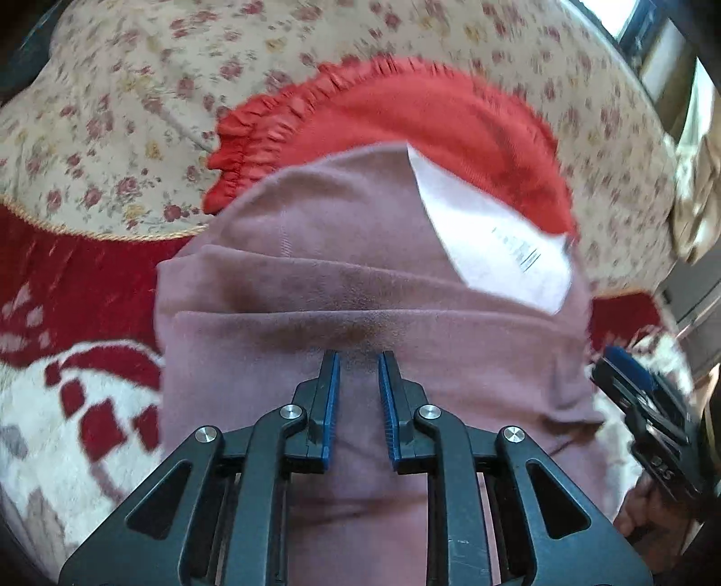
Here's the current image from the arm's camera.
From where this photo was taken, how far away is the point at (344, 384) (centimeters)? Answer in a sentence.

Seen from the camera, the point at (344, 384) lies at a depth of 11.8 centimeters.

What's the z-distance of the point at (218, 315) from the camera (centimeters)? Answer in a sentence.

The point at (218, 315) appears at a camera distance of 12.2 centimeters.

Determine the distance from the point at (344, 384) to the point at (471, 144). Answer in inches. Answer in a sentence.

A string stretched from the point at (344, 384) to the point at (471, 144) would measure 7.3 inches.

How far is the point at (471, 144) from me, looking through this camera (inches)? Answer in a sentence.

In camera coordinates, the point at (471, 144) has a depth of 6.8 inches.

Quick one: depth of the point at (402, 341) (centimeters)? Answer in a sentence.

The distance between the lens and the point at (402, 341) is 13.1 centimeters.

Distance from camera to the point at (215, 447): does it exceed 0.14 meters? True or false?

False

